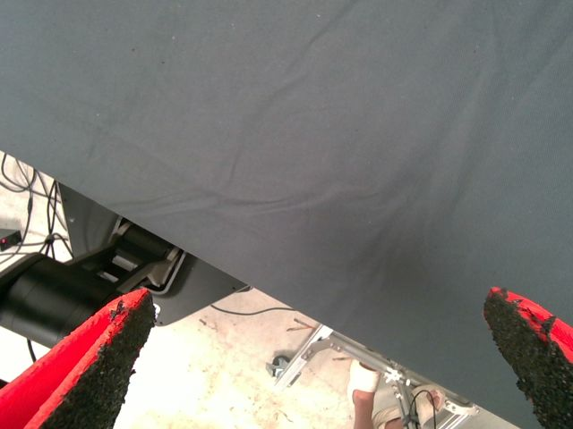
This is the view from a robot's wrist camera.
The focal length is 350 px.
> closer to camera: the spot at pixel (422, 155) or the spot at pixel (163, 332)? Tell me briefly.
the spot at pixel (422, 155)
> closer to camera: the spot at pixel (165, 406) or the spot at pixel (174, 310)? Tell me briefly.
the spot at pixel (174, 310)
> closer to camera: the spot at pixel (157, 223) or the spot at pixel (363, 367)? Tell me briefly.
the spot at pixel (157, 223)
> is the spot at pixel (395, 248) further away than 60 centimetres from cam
No
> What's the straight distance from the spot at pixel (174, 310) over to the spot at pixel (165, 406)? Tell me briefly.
My estimate is 69.2 centimetres.
